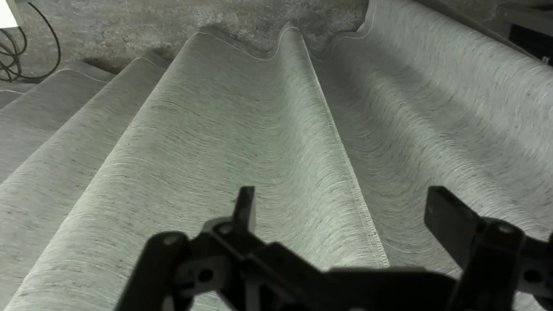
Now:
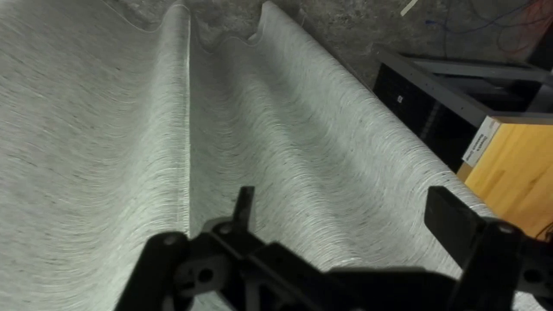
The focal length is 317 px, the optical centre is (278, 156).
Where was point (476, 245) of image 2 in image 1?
on the gripper
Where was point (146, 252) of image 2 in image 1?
on the gripper
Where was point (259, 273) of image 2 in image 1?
on the gripper
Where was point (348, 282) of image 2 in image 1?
on the gripper
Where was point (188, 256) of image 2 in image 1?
on the gripper
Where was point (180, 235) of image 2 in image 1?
on the gripper
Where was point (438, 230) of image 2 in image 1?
on the gripper
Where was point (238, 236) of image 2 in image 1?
on the gripper
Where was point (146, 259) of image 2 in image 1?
on the gripper
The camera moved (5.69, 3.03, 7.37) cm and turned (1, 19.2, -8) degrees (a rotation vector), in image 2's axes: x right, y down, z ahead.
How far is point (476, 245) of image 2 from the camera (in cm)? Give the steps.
Same point in image 1: it moves with the camera, so can't triangulate
Estimated depth ≈ 9.9 cm
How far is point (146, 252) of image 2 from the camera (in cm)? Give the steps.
Same point in image 1: it moves with the camera, so can't triangulate
Estimated depth ≈ 10.2 cm
